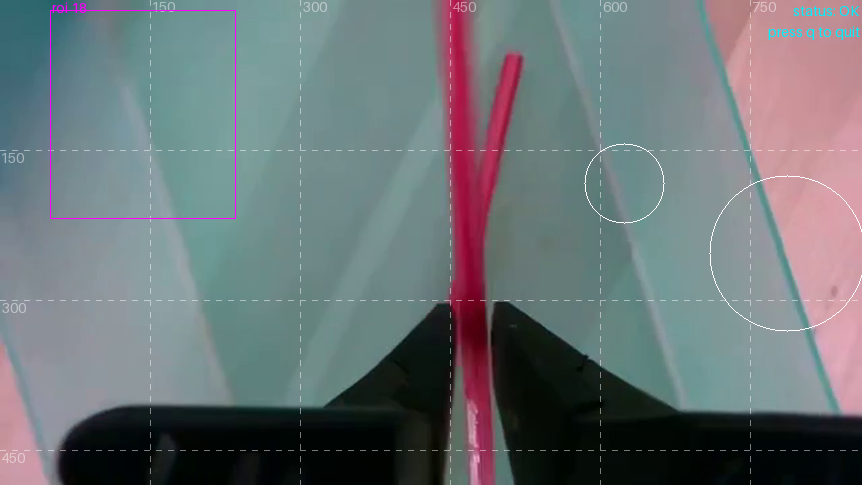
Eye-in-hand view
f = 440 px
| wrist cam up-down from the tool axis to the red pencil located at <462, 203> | 14mm up |
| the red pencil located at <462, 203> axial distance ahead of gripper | 66mm |
